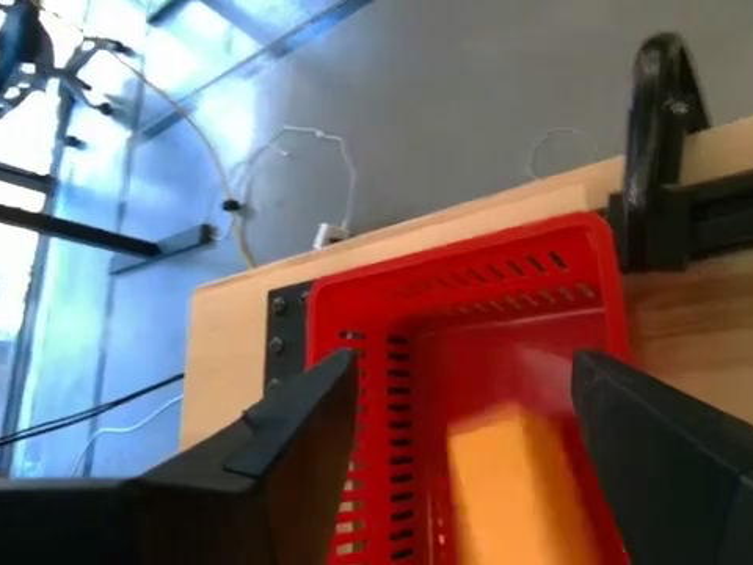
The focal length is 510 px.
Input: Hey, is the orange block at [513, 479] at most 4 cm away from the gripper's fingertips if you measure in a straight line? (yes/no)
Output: no
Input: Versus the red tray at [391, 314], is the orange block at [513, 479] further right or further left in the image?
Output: right
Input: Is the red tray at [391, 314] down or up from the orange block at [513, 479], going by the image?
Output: up
